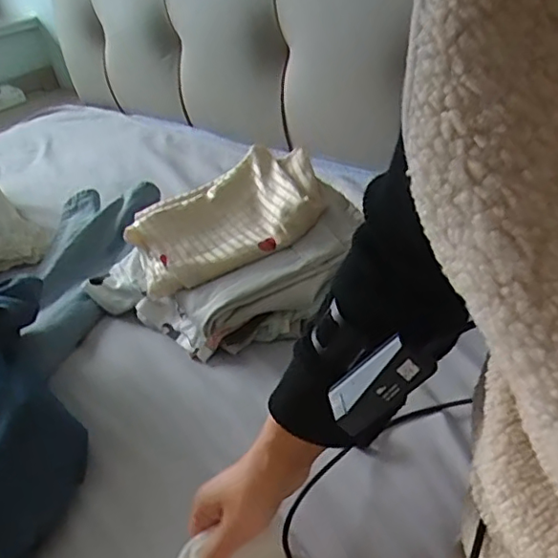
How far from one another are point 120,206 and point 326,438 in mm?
731

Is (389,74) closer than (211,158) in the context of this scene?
Yes

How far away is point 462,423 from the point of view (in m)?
0.574

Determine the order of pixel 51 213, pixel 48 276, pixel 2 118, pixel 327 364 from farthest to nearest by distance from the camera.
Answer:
pixel 2 118, pixel 51 213, pixel 48 276, pixel 327 364

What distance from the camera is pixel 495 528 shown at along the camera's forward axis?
1.023 ft

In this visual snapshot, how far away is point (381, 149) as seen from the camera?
41.35 inches

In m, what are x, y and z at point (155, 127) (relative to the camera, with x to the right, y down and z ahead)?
(-0.300, -0.368, 1.433)

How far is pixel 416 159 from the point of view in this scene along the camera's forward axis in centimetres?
18.8

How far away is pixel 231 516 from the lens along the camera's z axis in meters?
0.447

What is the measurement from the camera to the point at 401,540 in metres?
0.520

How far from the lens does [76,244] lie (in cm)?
97.8

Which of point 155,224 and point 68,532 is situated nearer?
point 68,532

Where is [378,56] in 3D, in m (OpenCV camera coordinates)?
(0.172, -0.384, 1.019)

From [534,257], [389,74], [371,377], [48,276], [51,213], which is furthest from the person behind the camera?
[51,213]

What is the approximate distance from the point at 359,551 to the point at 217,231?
0.433 m

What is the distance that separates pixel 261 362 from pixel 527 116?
1.922 ft

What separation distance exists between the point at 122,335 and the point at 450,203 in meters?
0.695

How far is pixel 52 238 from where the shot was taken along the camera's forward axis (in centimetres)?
108.3

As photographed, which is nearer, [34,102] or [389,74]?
[389,74]

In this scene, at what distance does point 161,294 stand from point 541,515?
562 millimetres

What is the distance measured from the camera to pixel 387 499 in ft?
1.771

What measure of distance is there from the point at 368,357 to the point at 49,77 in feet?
7.727

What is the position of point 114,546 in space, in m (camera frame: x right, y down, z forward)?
(-0.157, 0.255, 0.562)
